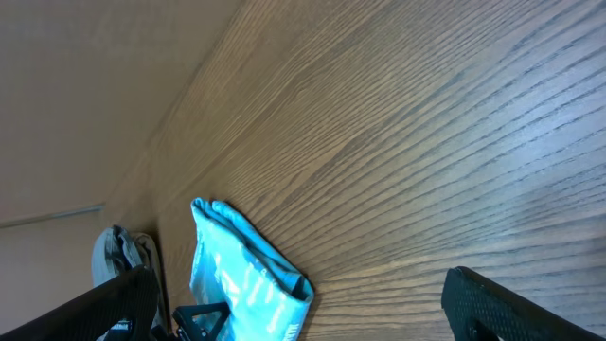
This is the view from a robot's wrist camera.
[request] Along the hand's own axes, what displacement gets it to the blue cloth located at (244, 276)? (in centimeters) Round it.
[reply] Move the gripper 7 centimeters to the left, 22 centimeters down and 23 centimeters forward.
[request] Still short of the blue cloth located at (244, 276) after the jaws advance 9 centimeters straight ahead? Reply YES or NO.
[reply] YES
